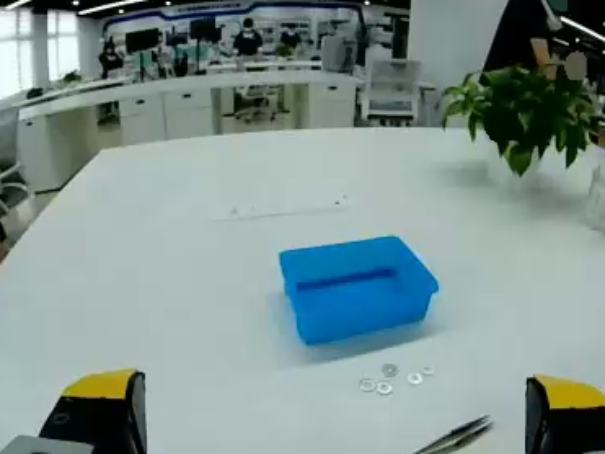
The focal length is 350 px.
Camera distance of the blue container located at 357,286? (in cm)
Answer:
44.6 cm.
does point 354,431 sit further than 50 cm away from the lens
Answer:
No.
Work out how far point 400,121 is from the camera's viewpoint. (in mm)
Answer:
2963 mm.
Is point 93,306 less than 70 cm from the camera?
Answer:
Yes.
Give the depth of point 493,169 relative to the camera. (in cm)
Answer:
85.1 cm.
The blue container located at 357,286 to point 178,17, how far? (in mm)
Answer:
6609 mm.
